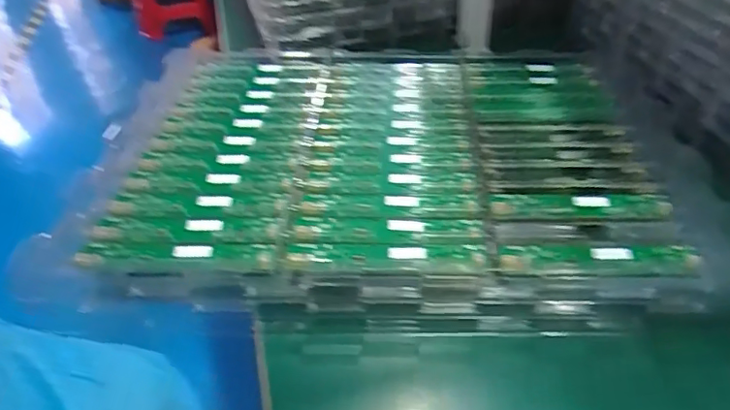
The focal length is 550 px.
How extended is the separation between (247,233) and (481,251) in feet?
0.72

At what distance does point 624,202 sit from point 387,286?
0.26m

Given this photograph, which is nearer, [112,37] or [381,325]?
[381,325]

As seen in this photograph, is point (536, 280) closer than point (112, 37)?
Yes

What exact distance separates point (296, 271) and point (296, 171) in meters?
0.14

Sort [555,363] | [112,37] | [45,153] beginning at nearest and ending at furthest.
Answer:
[555,363], [45,153], [112,37]

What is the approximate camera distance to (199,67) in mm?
783

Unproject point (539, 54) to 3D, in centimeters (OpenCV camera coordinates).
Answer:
(24.7, -21.2, 76.1)

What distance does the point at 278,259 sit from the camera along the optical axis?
0.49 meters

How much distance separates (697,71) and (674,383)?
16.10 inches

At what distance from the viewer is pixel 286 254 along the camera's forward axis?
1.626 ft

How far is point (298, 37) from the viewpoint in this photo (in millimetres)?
882

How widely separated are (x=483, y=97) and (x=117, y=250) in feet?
1.47

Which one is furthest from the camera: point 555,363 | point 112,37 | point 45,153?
point 112,37

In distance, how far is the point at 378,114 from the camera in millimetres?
697

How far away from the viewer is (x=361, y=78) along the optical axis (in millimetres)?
761

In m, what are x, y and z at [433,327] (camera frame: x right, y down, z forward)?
(0.062, 0.108, 0.487)

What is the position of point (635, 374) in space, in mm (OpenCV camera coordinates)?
(231, 145, 457)

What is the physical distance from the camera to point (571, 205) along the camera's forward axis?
537mm

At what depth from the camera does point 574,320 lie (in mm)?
477

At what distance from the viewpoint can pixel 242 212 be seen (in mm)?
552

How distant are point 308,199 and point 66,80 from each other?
0.41 meters

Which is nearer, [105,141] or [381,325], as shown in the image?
[381,325]
